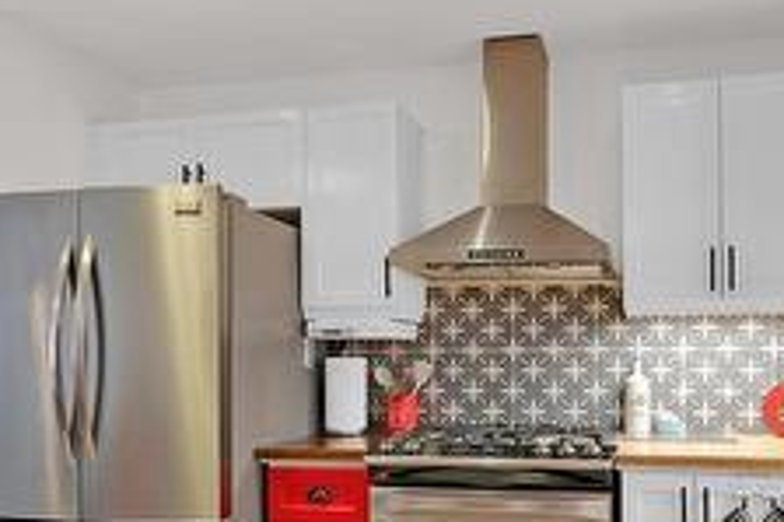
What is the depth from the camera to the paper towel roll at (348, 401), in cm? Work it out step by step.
Edge pixels: (345, 355), (345, 437)
Physical size across the view ~ 33.2 cm
Apparent size = 437 - 355 = 82 px
Focal length ~ 810 px
Depth = focal length * physical size / apparent size = 810 * 33.2 / 82 = 328.0 cm
